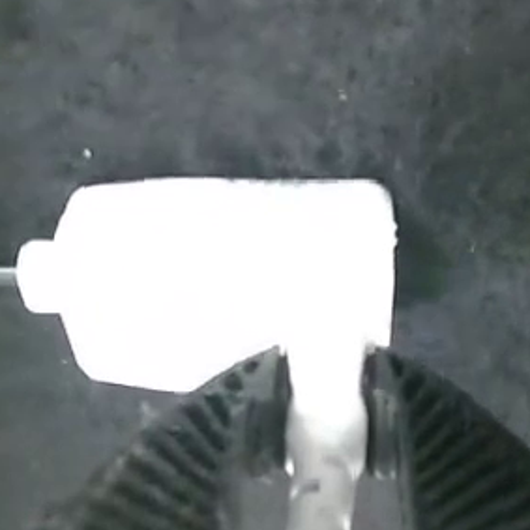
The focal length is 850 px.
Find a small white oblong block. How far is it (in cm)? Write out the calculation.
Location: (173, 279)
Endpoints: (19, 284), (394, 284)
Size in the image = 394 − 19 = 375 px
Physical size ≈ 5.7 cm
Distance = focal length × physical size ÷ size in the image = 850 × 5.7 ÷ 375 = 12.9 cm
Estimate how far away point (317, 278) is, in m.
0.12
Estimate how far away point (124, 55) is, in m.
0.11
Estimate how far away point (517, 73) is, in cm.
11.2
